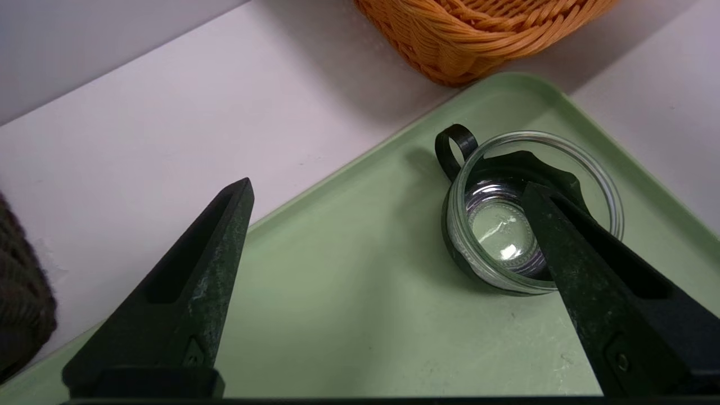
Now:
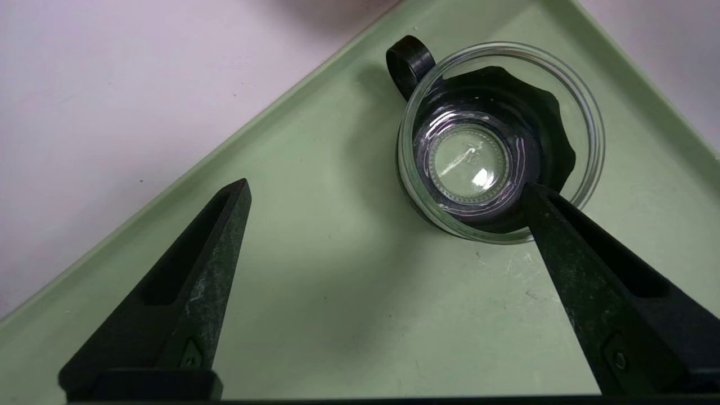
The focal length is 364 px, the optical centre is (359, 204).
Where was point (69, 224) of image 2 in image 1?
[141, 263]
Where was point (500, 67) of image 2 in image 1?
[529, 152]
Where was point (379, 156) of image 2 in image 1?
[423, 222]
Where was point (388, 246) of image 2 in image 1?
[430, 302]
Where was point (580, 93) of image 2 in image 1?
[597, 173]
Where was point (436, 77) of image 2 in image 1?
[481, 154]
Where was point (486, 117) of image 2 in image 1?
[515, 195]
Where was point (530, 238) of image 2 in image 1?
hidden
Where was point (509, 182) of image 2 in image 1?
[539, 251]
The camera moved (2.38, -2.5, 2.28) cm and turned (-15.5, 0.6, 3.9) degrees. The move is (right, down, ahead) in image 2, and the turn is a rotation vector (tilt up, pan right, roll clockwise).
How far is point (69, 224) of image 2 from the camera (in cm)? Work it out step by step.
Match in image 1: (141, 263)
Lens distortion: small
With the camera's turn undone = (141, 263) rotated by (15.5, -0.6, -3.9) degrees = (140, 179)
Parallax in x = 140 - 69 = 71 px
Pixels from centre = 140 - 359 = -219 px
Depth = (focal length * move right - pixels from centre * move ahead) / parallax = (364 * 2.38 - (-219) * 2.28) / 71 = (866.32 - (-499.32)) / 71 = 1365.64 / 71 = 19.2 cm
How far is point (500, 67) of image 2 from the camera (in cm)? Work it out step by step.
Match in image 1: (529, 152)
Lens distortion: small
With the camera's turn undone = (529, 152) rotated by (15.5, -0.6, -3.9) degrees = (531, 33)
Parallax in y = 33 - 67 = -34 px
Pixels from centre = 33 - 204 = -171 px
Depth = (focal length * move down - pixels from centre * move ahead) / parallax = (364 * (-2.5) - (-171) * 2.28) / (-34) = (-910 - (-389.88)) / (-34) = -520.12 / (-34) = 15.3 cm
